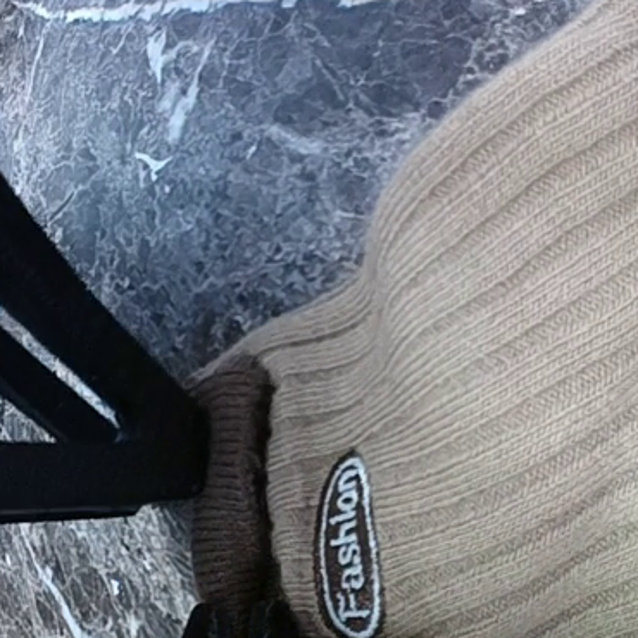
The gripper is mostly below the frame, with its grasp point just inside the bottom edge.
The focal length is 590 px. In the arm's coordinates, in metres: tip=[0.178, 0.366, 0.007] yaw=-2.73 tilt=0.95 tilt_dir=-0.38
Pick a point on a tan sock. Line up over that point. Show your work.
Tan sock: at (564, 347)
Where the gripper would land: (239, 629)
Gap right in the picture ≈ 0.057 m
Gap up in the picture ≈ 0.043 m
Picture right, in the arm's axes = (cos(yaw), sin(yaw)) = (cos(-2.73), sin(-2.73)) = (-0.916, -0.400)
Picture up, in the arm's axes = (-sin(yaw), cos(yaw)) = (0.400, -0.916)
Move = gap right × picture right + gap up × picture up = 0.057 × (-0.916, -0.400) + 0.043 × (0.400, -0.916) = (-0.035, -0.062) m
New position = tip + move = (0.178, 0.366) + (-0.035, -0.062) = (0.143, 0.304) m
Distance to move = √((-0.035)² + (-0.062)²) = 0.071 m
Already lined up (within 0.02 m)? 0.071 ≥ 0.02, so no
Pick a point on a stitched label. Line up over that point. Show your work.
Stitched label: at (349, 545)
Where the gripper would land: (239, 629)
Gap right in the picture ≈ 0.024 m
Gap up in the picture ≈ 0.018 m
Picture right, in the arm's axes = (cos(yaw), sin(yaw)) = (cos(-2.73), sin(-2.73)) = (-0.916, -0.400)
Picture up, in the arm's axes = (-sin(yaw), cos(yaw)) = (0.400, -0.916)
Move = gap right × picture right + gap up × picture up = 0.024 × (-0.916, -0.400) + 0.018 × (0.400, -0.916) = (-0.015, -0.026) m
New position = tip + move = (0.178, 0.366) + (-0.015, -0.026) = (0.163, 0.340) m
Distance to move = √((-0.015)² + (-0.026)²) = 0.030 m
Already lined up (within 0.02 m)? 0.030 ≥ 0.02, so no
